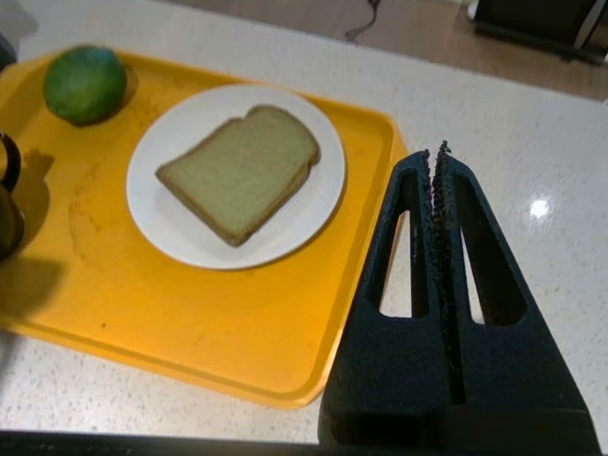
### What's the dark green lime's width?
81 millimetres

